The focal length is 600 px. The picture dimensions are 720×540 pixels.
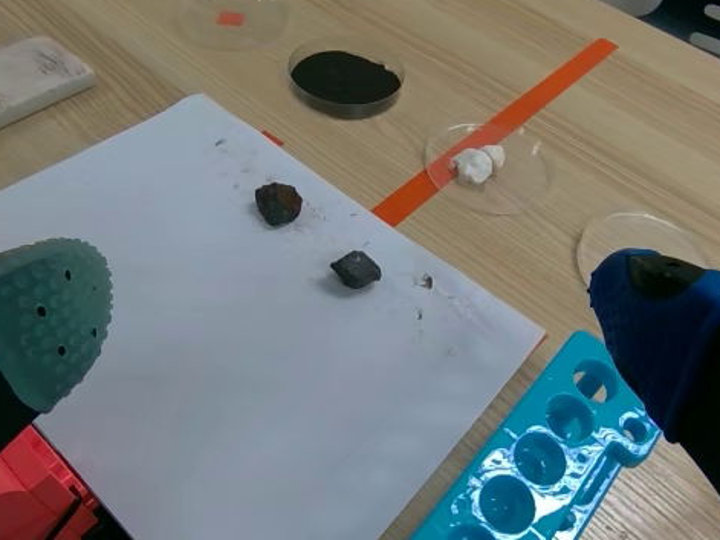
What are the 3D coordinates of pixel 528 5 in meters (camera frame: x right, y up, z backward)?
(0.161, 0.255, -0.556)

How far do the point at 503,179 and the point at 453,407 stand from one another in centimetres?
17.6

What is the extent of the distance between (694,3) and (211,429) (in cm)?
114.1

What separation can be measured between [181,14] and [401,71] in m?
0.191

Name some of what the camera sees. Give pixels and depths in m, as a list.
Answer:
- white streak plate (2, 89): 0.411 m

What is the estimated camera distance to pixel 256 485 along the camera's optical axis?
0.280 meters

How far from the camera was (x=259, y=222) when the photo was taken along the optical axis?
373mm

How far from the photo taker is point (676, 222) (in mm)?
397

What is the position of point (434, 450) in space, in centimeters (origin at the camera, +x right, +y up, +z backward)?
(3.7, -8.8, -29.3)

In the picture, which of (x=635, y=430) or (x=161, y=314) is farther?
(x=161, y=314)

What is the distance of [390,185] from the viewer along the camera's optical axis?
0.399 meters

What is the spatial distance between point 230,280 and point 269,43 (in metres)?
0.235

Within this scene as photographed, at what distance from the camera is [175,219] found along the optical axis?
1.214 feet

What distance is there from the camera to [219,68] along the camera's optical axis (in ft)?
1.517

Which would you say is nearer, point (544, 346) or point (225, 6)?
point (544, 346)

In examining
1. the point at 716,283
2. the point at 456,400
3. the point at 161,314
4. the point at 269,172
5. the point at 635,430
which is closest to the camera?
the point at 716,283

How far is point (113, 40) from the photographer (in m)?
0.474

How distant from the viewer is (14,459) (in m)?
0.257
